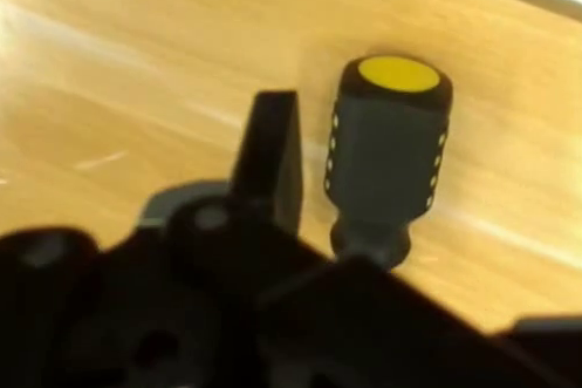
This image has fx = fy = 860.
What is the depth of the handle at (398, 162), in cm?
23.8
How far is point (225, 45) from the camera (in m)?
0.26
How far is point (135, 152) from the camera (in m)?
0.28
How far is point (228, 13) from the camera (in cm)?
25.4
